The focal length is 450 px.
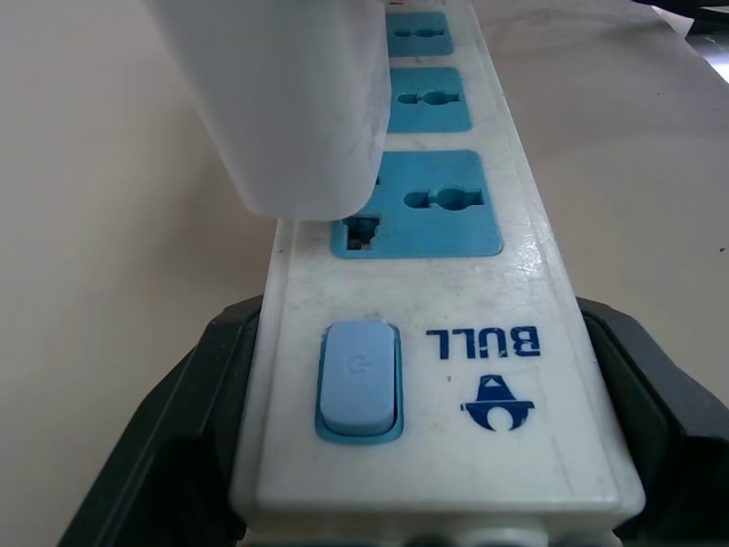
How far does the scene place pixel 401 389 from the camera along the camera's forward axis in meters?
0.07

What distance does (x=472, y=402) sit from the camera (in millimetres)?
65

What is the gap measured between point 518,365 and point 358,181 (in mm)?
38

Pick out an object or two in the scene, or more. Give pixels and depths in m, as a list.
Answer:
- power strip (439, 375): 0.068 m

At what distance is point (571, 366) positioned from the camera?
0.221 ft

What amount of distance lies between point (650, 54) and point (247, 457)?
220 mm

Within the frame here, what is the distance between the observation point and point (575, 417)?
2.49 inches

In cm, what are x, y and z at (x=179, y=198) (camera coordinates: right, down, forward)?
(-5.7, -2.4, 13.9)

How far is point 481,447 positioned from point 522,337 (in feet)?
0.06

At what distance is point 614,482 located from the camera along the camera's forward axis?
0.194 feet

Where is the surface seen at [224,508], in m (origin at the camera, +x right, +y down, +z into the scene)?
(-0.019, 0.033, 0.062)

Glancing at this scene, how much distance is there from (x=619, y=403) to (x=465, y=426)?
0.94 inches

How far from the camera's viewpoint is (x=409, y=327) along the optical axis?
0.238ft

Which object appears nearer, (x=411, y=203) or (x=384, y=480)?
(x=384, y=480)

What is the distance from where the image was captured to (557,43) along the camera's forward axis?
0.19 m

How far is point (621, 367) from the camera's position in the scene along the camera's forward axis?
0.07 meters

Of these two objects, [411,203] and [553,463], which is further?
[411,203]

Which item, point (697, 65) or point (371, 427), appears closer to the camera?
point (371, 427)
